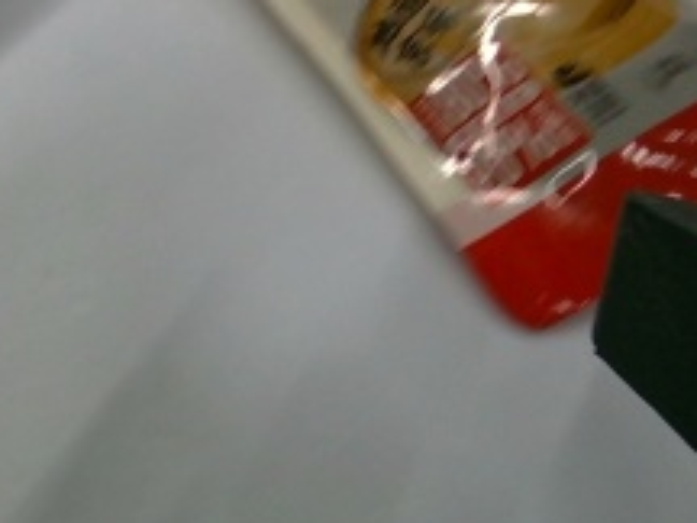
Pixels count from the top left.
The cream-and-red pouch at x=530, y=88 appears at a camera distance of 15 centimetres.
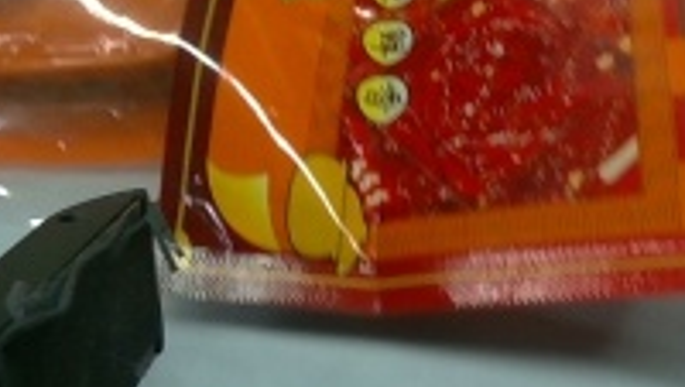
The surface at x=385, y=224 appears at a camera distance of 11 centimetres.
